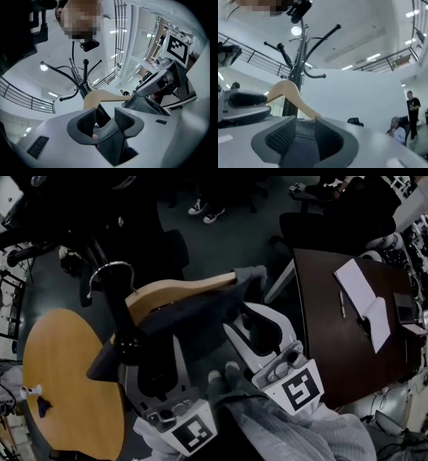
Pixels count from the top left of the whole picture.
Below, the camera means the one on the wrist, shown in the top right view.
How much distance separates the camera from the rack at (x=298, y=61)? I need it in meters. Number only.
0.308

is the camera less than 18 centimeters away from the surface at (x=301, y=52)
nope

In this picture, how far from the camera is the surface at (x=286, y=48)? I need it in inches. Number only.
171.3

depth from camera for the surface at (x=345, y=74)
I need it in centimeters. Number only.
264.1

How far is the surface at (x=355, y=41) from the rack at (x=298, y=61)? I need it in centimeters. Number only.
569.7

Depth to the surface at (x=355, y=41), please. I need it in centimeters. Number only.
466.1

